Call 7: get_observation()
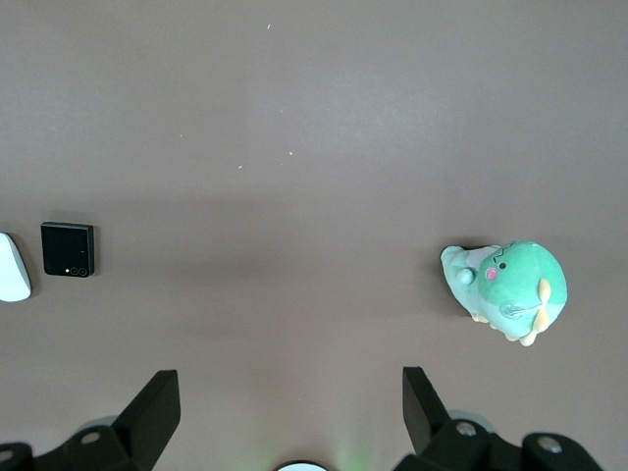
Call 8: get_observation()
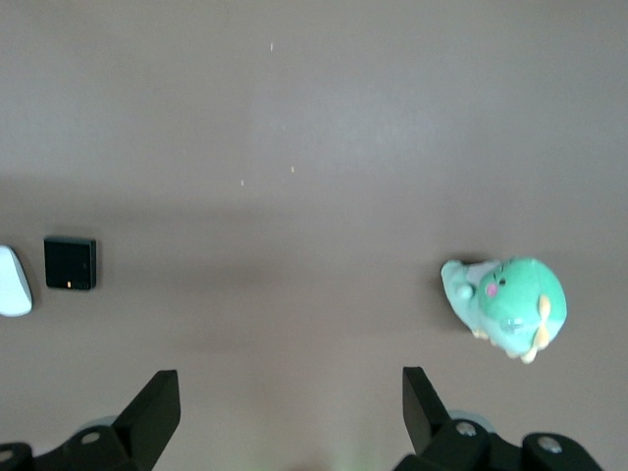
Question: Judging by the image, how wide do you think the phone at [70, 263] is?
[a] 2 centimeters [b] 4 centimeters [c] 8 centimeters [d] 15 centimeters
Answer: c

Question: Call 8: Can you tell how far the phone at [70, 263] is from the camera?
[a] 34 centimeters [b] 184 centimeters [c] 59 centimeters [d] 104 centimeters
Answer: c

